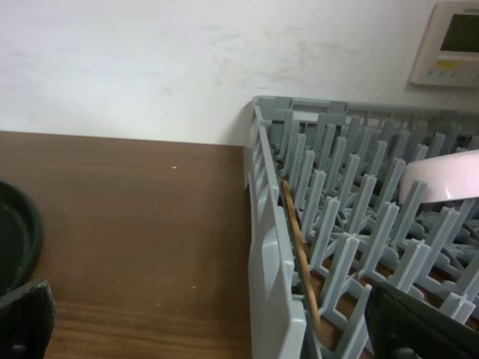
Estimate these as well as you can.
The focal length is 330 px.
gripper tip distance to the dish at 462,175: 358 mm
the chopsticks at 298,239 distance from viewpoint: 350 mm
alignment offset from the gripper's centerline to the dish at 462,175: 264 mm to the right, then 63 mm down
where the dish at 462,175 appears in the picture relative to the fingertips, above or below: above
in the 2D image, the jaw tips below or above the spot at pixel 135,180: below
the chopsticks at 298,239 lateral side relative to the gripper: right
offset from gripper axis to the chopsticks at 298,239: 99 mm to the right, then 134 mm down
